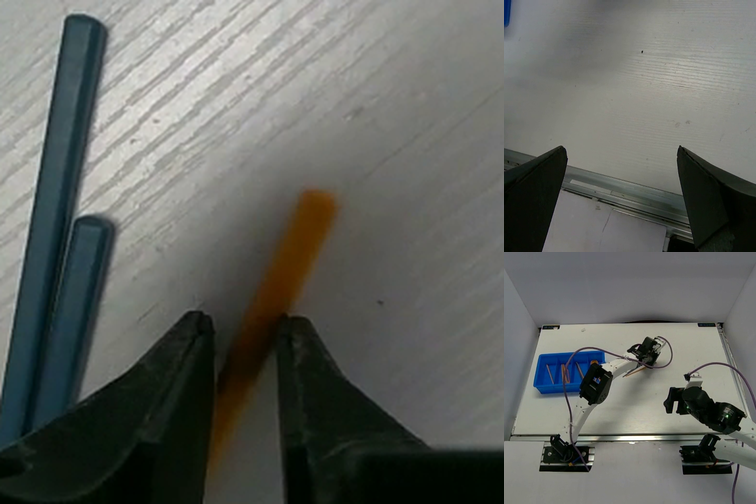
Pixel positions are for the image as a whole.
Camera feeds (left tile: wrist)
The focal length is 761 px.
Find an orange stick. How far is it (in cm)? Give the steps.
Pixel: (284, 259)
Endpoints: (212, 433), (325, 190)
Size in the image = √((325 - 212)² + (433 - 190)²) = 268 px
Physical size ≈ 5.4 cm
Distance from the camera = focal length × physical size / size in the image = 761 × 5.4 / 268 = 15.3 cm
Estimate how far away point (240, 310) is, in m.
0.150
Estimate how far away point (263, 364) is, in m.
0.151
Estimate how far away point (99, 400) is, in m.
0.102
